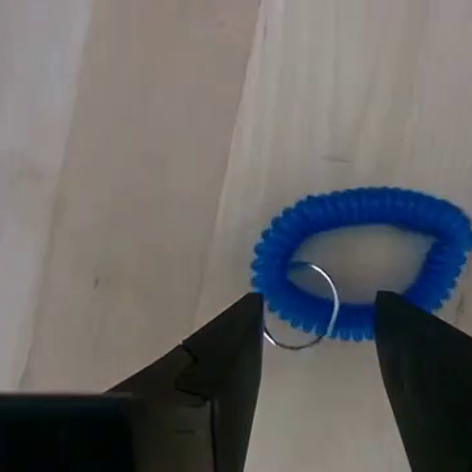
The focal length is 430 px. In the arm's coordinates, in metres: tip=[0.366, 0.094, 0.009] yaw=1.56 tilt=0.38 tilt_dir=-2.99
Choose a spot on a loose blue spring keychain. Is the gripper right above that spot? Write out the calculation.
Loose blue spring keychain: at (365, 264)
Going straight down, the gripper lands at: (321, 312)
Offset right in the picture ≈ 0.012 m
Offset up in the picture ≈ 0.012 m
Picture right, in the arm's axes = (cos(yaw), sin(yaw)) = (cos(1.56), sin(1.56)) = (0.011, 1.000)
Picture up, in the arm's axes = (-sin(yaw), cos(yaw)) = (-1.000, 0.011)
Move = offset right × picture right + offset up × picture up = 0.012 × (0.011, 1.000) + 0.012 × (-1.000, 0.011) = (-0.012, 0.012) m
Goal = tip + move = (0.366, 0.094) + (-0.012, 0.012) = (0.354, 0.106) m
Length of the move = √((-0.012)² + 0.012²) = 0.017 m
Lined up (within 0.02 m)? 0.017 < 0.02, so yes
